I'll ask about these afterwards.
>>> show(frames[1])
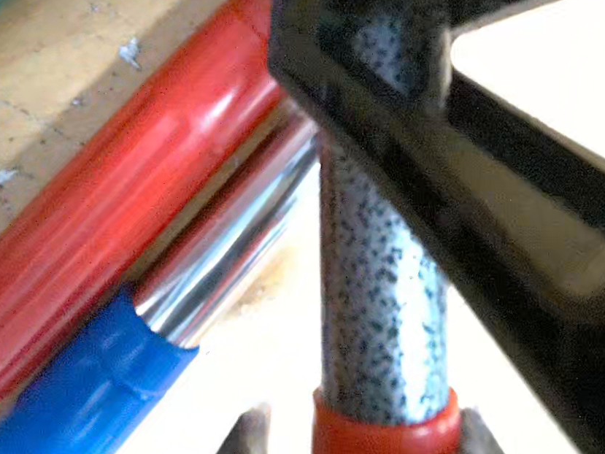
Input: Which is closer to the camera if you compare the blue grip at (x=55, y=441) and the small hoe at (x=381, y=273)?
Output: The small hoe
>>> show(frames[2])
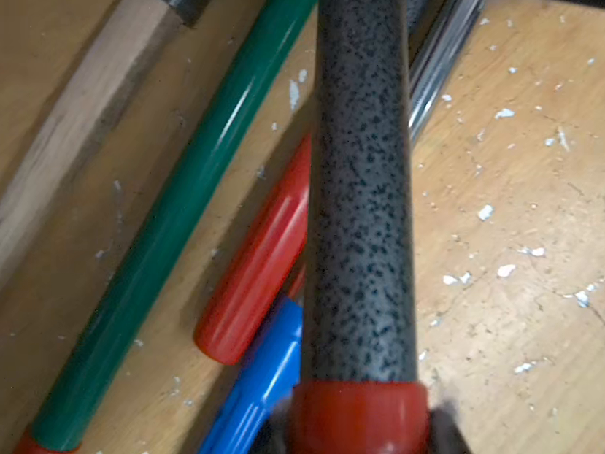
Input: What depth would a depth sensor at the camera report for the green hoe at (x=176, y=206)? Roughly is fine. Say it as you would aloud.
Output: Twenty-three centimetres
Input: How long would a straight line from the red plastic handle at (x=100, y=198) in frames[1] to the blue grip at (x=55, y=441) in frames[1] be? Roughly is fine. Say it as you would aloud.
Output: Five centimetres
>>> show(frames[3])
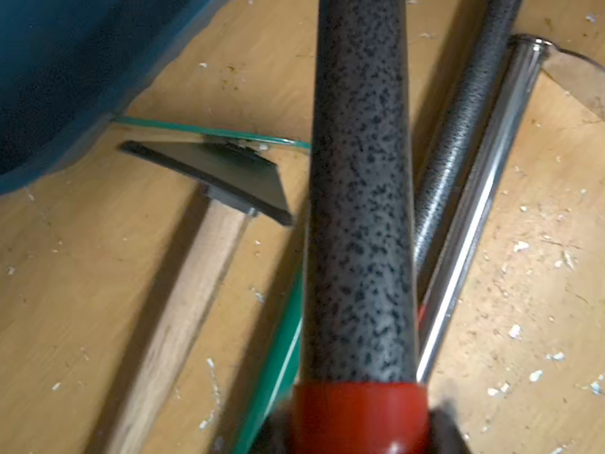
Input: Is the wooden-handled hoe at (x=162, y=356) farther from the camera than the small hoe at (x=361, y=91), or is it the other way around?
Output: The wooden-handled hoe
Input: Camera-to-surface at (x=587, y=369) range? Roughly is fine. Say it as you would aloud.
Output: Thirty-two centimetres
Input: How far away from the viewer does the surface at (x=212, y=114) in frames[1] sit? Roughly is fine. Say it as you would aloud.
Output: Eleven centimetres
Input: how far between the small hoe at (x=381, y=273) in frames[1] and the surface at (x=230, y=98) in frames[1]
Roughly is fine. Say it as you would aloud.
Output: Six centimetres
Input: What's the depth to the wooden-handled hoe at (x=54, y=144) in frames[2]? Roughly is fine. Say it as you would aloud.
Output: Twenty-three centimetres
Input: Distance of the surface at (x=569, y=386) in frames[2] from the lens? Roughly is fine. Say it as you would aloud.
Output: Twenty-five centimetres
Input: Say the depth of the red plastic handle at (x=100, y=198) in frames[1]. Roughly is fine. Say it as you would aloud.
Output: Twelve centimetres
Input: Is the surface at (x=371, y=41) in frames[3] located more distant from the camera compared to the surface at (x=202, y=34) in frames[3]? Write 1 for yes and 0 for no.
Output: 0
